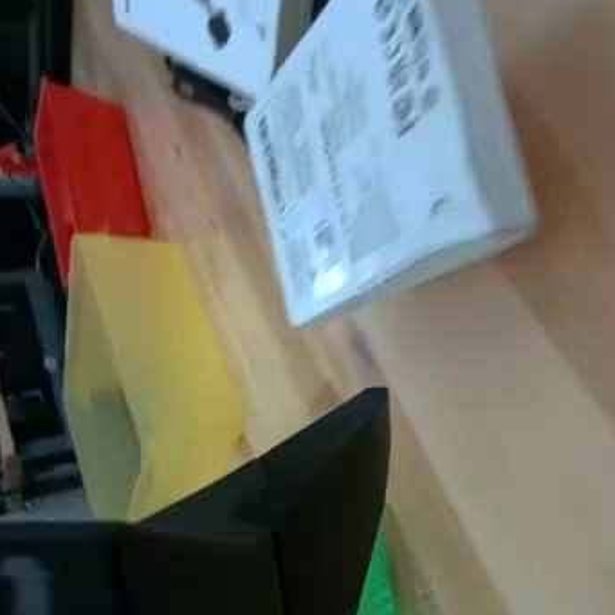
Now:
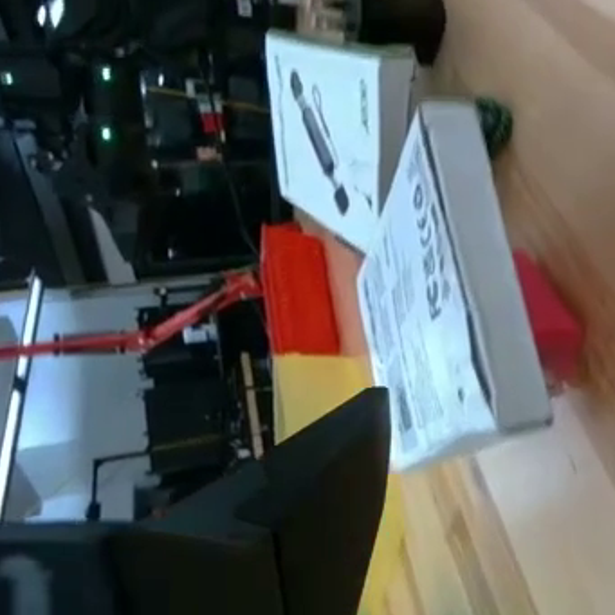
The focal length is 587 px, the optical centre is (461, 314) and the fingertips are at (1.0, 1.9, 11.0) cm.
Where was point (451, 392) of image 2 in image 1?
[421, 208]
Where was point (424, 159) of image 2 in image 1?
out of view
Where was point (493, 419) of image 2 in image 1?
[488, 222]
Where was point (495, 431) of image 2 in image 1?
[487, 236]
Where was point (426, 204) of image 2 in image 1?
[399, 10]
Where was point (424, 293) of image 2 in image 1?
[387, 109]
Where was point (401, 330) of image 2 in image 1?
[335, 161]
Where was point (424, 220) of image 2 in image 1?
[393, 29]
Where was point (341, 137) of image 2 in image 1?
out of view
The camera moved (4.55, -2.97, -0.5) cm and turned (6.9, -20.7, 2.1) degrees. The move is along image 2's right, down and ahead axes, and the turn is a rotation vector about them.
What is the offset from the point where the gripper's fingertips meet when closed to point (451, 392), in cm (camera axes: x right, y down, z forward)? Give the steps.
In image 1: (421, 208)
Lens distortion: small
Without the rotation = (421, 208) rotated by (-6.9, 20.7, -2.1) degrees = (635, 275)
Disparity in x = 635 − 451 = 184 px
Pixels from centre = 635 − 461 = 174 px
Depth = (focal length × move right − pixels from centre × move ahead) / disparity = (587 × 4.55 − 174 × (-0.5)) / 184 = (2670.85 − (-87)) / 184 = 2757.85 / 184 = 15.0 cm
Right of the camera = (x − centre x) × depth / focal length = (451 − 461) × 15.0 / 587 = -0.3 cm
Down from the camera = (y − centre y) × depth / focal length = (392 − 314) × 15.0 / 587 = 2.0 cm
Offset = (right, down, depth) − fingertips = (-0.3, 2.0, 15.0) − (1.0, 1.9, 11.0) = (-1.3, 0.1, 4.0) cm
Would the fingertips close on that exact spot? no
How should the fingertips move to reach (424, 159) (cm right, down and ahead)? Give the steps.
In image 1: out of view, so can't triangulate
Estimated depth ≈ 15.0 cm
Right of the camera = (x − centre x) × depth / focal length = (424 − 461) × 15.0 / 587 = -0.9 cm
Down from the camera = (y − centre y) × depth / focal length = (159 − 314) × 15.0 / 587 = -4.0 cm
Offset = (right, down, depth) − fingertips = (-0.9, -4.0, 15.0) − (1.0, 1.9, 11.0) = (-1.9, -5.9, 4.0) cm
Would the fingertips close on that exact spot? no
